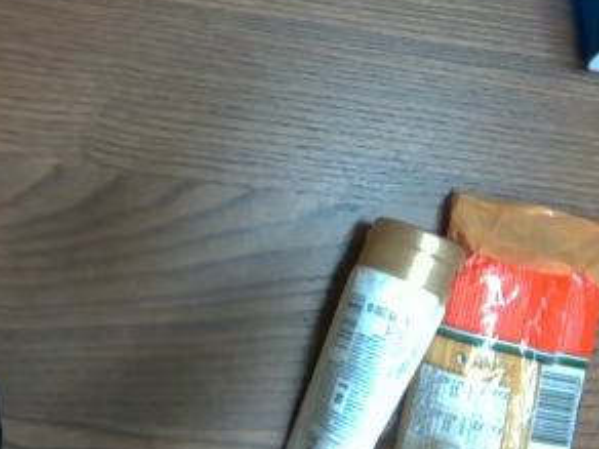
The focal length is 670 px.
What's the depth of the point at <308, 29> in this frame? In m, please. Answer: 0.346 m.
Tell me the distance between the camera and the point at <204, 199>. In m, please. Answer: 0.340 m.
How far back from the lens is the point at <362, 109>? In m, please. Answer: 0.348 m.
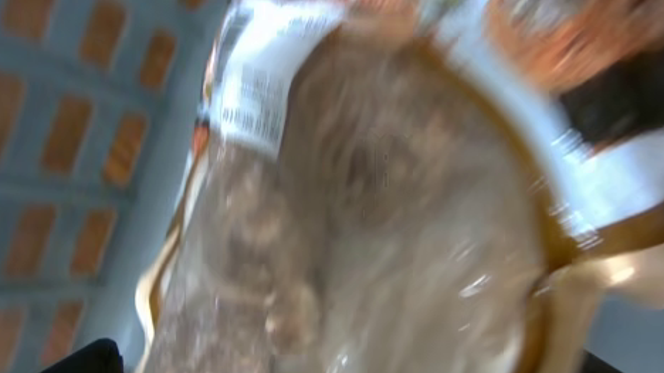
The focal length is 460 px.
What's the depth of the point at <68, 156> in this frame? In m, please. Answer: 0.144 m.
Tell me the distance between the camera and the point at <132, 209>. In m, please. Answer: 0.173 m.
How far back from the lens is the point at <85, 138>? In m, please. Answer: 0.147 m.
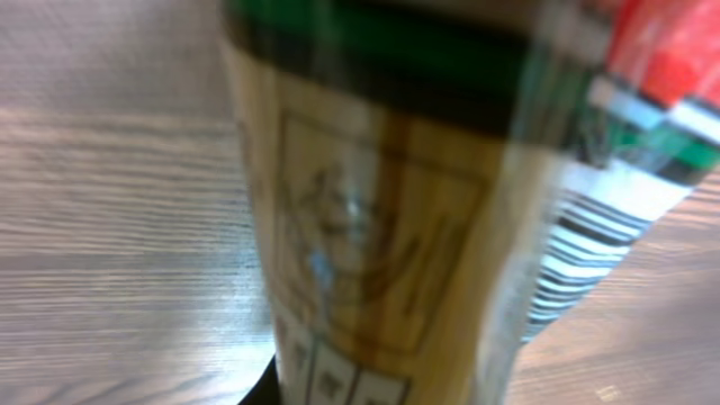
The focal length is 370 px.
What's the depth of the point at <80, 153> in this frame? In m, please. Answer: 0.166 m.
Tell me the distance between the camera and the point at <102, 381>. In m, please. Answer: 0.225 m.
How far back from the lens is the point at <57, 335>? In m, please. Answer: 0.206 m.
